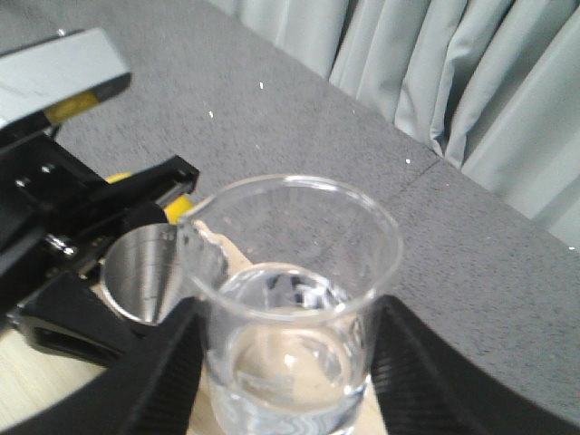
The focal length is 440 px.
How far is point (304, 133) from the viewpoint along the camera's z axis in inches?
21.46

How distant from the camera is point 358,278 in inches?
6.56

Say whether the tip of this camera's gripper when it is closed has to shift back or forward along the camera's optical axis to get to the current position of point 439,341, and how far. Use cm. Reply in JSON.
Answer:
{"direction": "back", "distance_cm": 2.6}

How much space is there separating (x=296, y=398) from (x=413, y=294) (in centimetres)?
32.8

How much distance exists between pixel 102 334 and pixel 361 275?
103 millimetres

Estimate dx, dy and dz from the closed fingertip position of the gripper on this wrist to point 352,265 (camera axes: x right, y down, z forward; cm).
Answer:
(2.2, -1.0, 5.5)

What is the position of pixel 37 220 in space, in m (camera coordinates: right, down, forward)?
(-0.099, 0.005, 0.174)

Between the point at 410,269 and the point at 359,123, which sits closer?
the point at 410,269

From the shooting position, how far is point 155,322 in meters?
0.171

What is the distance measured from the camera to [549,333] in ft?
1.409

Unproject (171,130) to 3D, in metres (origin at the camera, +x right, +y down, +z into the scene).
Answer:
(-0.134, -0.085, 0.489)

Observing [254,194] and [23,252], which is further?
[23,252]

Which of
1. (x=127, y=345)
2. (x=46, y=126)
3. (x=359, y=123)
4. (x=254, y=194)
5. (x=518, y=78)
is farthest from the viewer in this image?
(x=359, y=123)

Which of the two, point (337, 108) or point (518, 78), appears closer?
point (518, 78)

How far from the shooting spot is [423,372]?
0.081 m

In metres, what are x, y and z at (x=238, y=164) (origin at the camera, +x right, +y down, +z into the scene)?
(-0.059, -0.047, 0.481)

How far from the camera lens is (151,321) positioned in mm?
171

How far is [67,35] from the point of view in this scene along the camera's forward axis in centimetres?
15.8

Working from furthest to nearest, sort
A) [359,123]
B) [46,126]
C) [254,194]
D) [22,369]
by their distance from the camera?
[359,123]
[22,369]
[46,126]
[254,194]

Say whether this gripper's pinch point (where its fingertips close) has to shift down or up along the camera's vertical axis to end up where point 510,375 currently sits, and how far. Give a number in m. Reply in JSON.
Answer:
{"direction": "down", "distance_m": 0.113}

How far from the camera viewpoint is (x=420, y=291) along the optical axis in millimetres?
425

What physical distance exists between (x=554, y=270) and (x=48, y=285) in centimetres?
49.6

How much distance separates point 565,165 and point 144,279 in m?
0.503

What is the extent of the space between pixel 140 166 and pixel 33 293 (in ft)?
0.947

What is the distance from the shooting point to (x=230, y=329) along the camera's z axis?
10.4cm

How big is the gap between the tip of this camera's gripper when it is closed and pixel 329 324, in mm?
10

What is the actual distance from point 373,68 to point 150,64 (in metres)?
0.284
